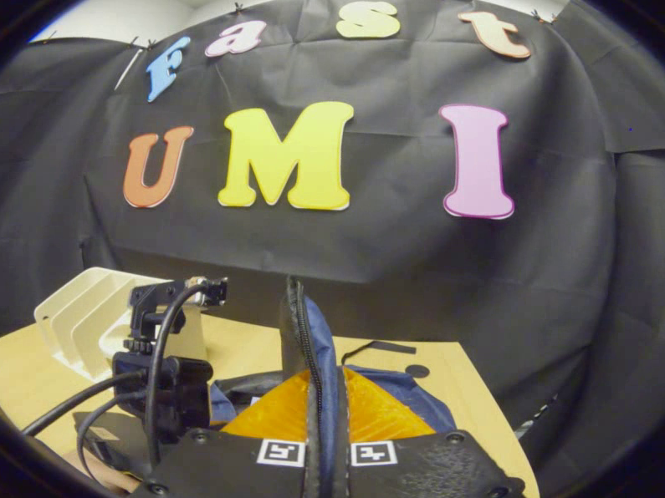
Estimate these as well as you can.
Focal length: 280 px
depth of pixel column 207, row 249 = 69.6 cm
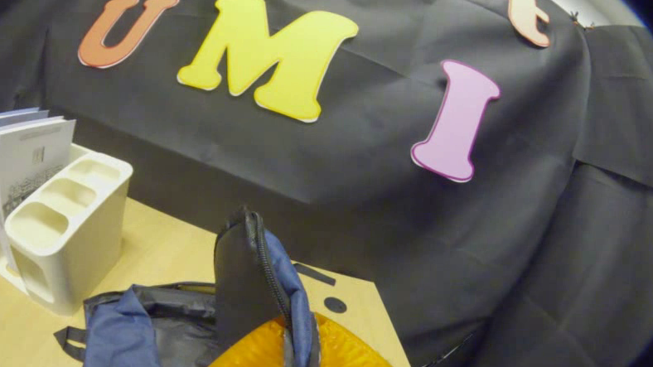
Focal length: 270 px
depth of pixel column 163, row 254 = 46.3 cm
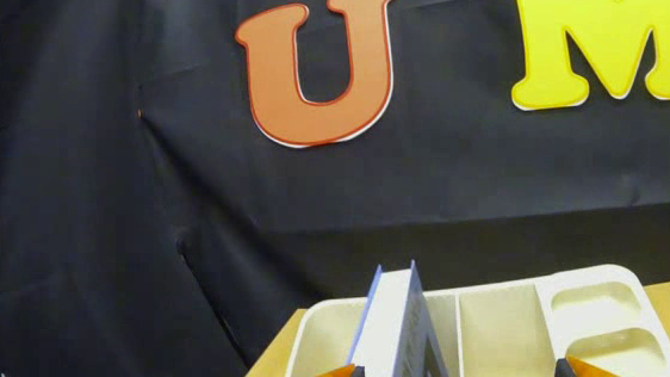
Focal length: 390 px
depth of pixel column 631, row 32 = 36.7 cm
